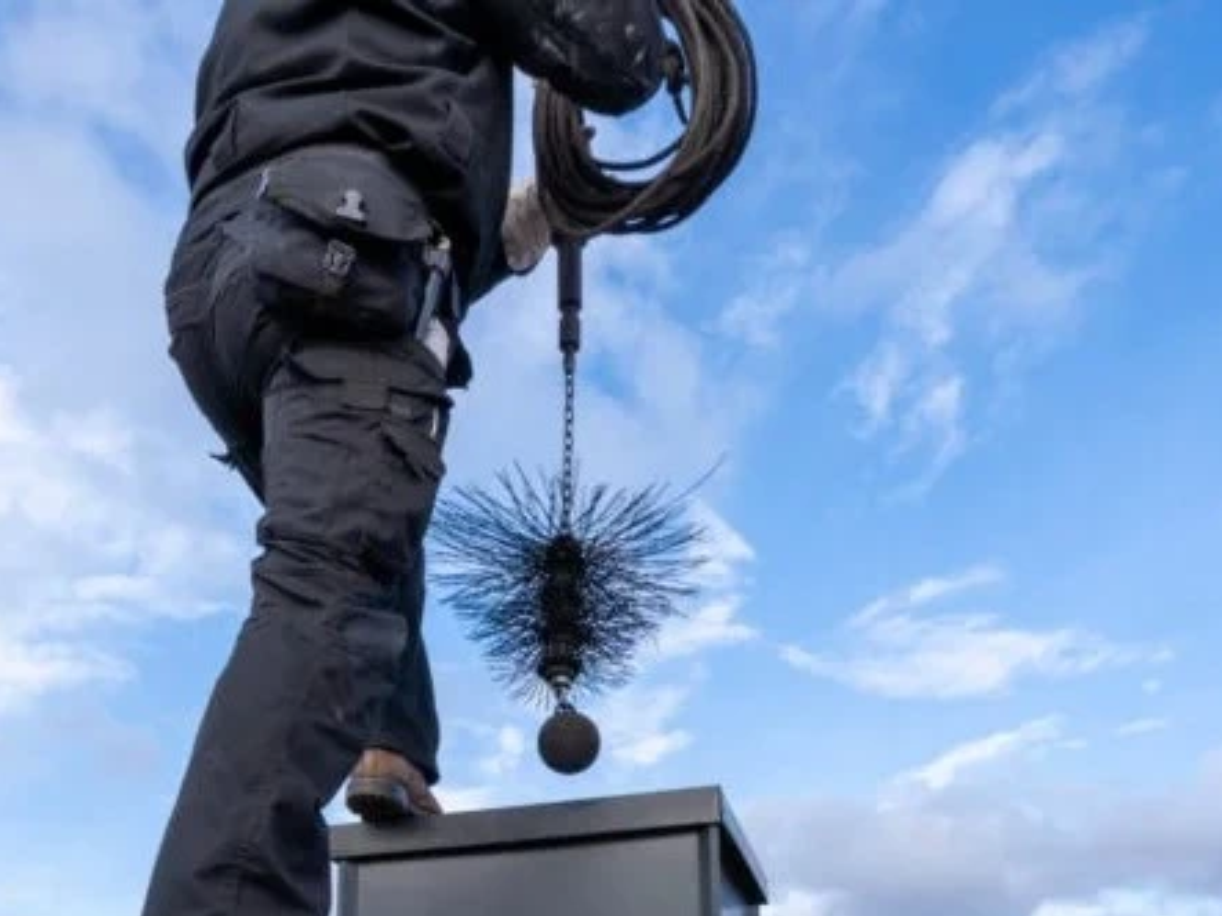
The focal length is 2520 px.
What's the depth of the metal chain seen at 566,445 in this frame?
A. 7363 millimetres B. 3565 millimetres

B. 3565 millimetres

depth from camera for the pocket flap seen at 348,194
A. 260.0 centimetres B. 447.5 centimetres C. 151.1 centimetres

A. 260.0 centimetres

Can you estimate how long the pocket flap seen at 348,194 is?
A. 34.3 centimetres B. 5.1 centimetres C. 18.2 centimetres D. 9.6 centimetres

C. 18.2 centimetres

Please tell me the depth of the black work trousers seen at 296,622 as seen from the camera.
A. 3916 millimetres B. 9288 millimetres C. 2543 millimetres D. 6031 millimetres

C. 2543 millimetres

